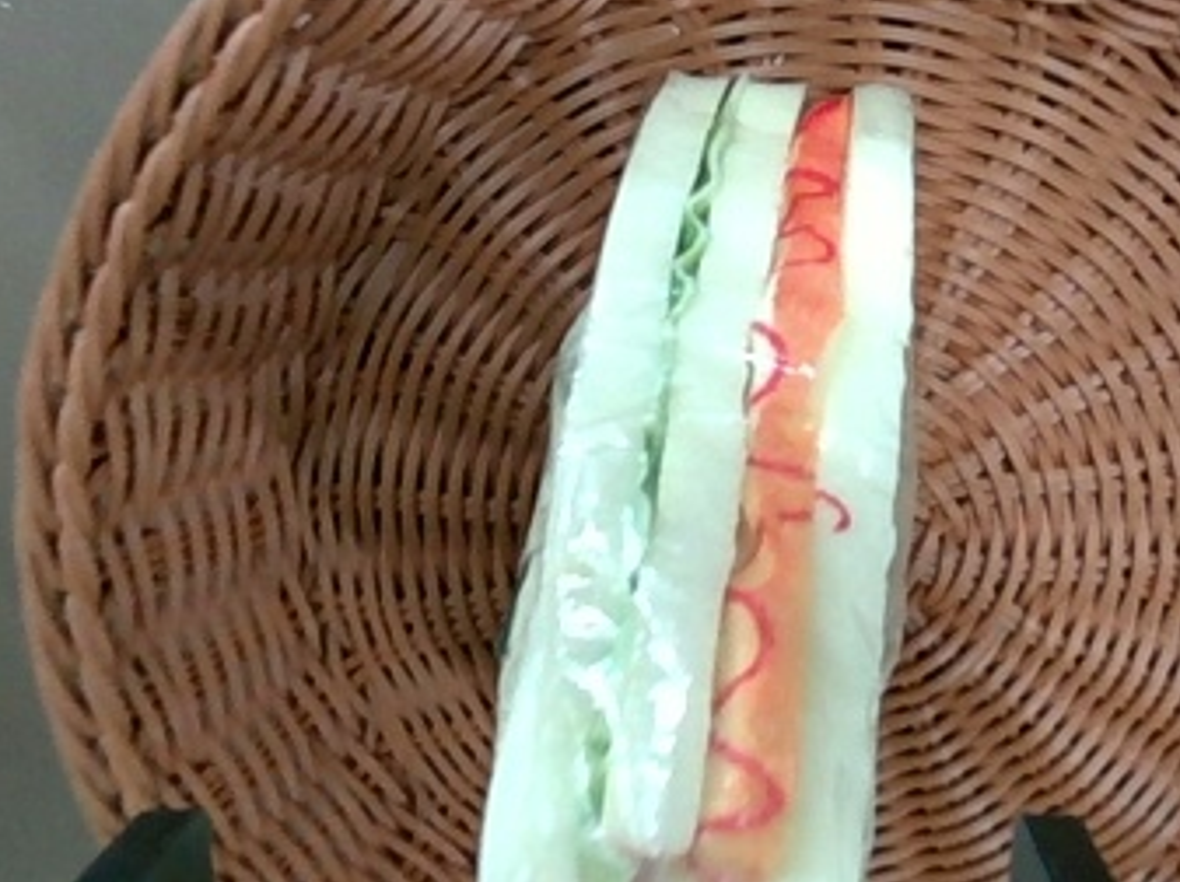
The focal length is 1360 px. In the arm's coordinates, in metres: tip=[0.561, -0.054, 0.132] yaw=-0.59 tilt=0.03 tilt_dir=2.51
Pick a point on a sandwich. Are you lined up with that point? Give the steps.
Sandwich: pixel (719, 561)
Where the gripper would land: (626, 818)
Error right in the picture ≈ 0.011 m
Error up in the picture ≈ 0.025 m
Picture right, in the arm's axes = (cos(yaw), sin(yaw)) = (cos(-0.59), sin(-0.59)) = (0.831, -0.556)
Picture up, in the arm's axes = (-sin(yaw), cos(yaw)) = (0.556, 0.831)
Move = error right · picture right + error up · picture up = 0.011 · (0.831, -0.556) + 0.025 · (0.556, 0.831) = (0.023, 0.015) m
New position = tip + move = (0.561, -0.054) + (0.023, 0.015) = (0.584, -0.039) m
Length of the move = √(0.023² + 0.015²) = 0.027 m
Lined up (within 0.02 m)? 0.027 ≥ 0.02, so no
